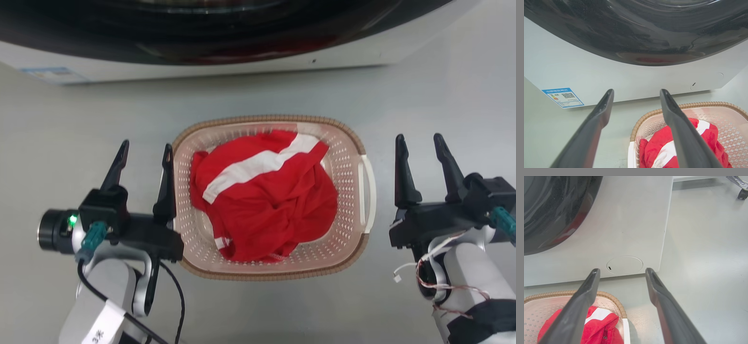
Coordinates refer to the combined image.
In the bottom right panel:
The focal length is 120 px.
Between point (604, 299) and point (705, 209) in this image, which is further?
point (705, 209)

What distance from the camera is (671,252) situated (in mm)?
526

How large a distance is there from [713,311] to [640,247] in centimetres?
29.7

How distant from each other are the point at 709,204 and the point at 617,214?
0.729 m

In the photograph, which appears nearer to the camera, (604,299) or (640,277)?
(604,299)

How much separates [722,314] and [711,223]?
46.8 cm

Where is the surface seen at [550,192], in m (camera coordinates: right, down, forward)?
(-0.142, -0.114, 0.186)

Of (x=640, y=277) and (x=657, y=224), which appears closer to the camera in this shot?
(x=657, y=224)

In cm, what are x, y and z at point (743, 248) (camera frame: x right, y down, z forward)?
(44.7, -4.7, 50.4)

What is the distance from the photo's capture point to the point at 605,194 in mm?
210

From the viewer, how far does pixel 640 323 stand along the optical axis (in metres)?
0.348

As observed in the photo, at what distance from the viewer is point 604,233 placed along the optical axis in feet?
0.906

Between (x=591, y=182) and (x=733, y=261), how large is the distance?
54.9 cm

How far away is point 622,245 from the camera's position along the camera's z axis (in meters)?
0.314

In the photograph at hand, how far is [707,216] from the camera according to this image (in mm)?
664

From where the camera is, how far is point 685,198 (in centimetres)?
81.2

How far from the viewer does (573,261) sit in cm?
33.6
